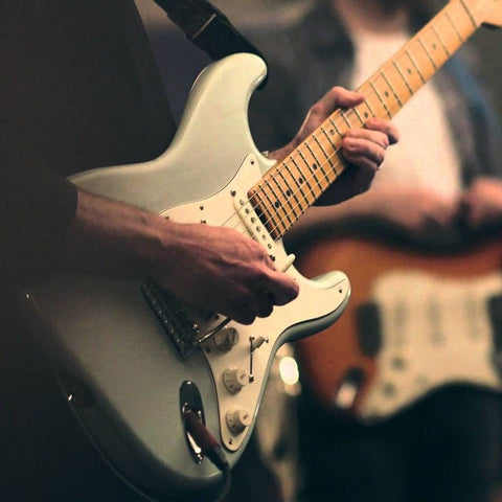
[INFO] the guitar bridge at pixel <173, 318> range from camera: 998 millimeters
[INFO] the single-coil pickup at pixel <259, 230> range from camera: 1079 millimeters
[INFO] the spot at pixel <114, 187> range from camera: 990 millimeters
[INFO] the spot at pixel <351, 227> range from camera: 1393 millimeters
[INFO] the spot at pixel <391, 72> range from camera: 1209 millimeters
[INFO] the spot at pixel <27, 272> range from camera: 940 millimeters
